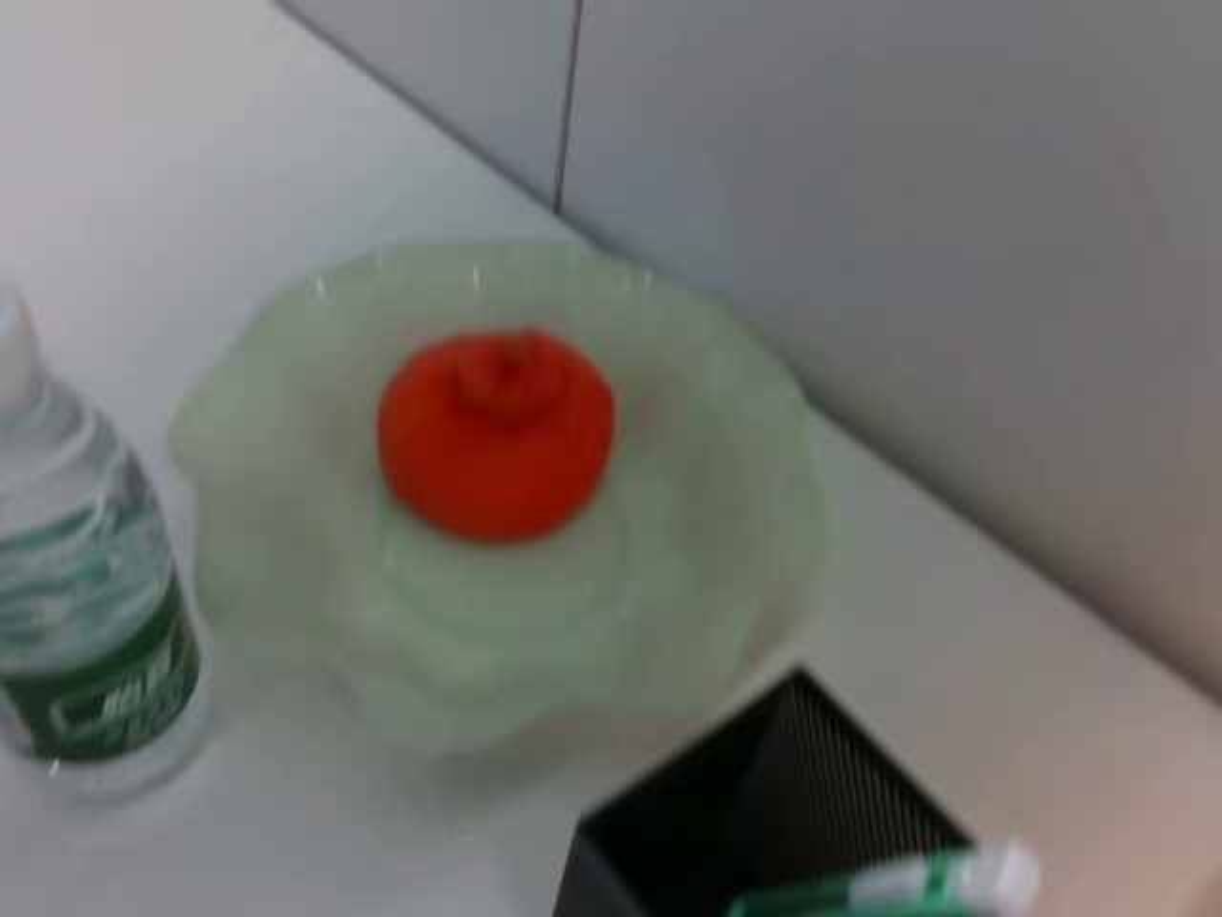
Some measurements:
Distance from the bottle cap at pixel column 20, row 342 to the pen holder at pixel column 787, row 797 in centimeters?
It's about 21.7 cm.

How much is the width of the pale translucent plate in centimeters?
About 20.5 cm across.

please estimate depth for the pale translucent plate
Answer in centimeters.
40.2 cm, roughly.

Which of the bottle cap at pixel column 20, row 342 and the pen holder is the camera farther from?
The pen holder is further.

